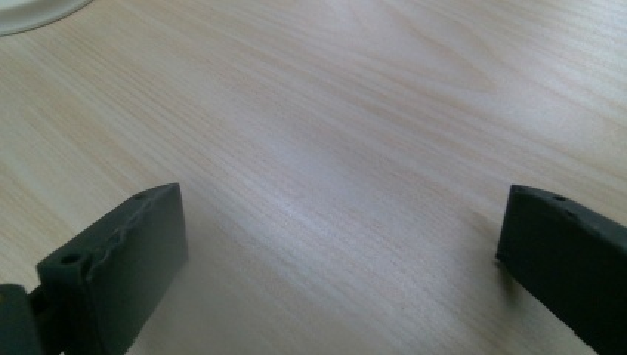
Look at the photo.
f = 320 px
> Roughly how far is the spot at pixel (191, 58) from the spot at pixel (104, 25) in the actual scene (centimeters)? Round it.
5 cm
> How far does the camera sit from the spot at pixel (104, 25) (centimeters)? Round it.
14 cm
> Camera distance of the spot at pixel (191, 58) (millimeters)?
136 mm
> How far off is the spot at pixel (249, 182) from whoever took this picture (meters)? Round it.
0.11 m
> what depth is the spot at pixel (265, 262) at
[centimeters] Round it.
10 cm
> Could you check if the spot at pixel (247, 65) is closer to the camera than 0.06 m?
Nope
